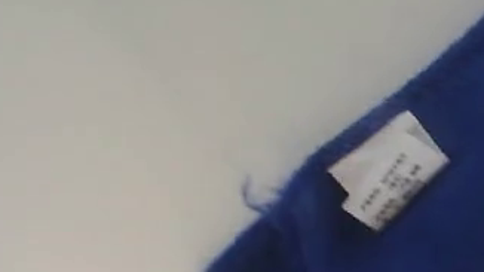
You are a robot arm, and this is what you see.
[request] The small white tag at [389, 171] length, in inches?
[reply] 1.2 in.
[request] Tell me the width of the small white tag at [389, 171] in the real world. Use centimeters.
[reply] 2.0 cm.
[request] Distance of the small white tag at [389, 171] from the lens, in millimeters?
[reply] 198 mm.
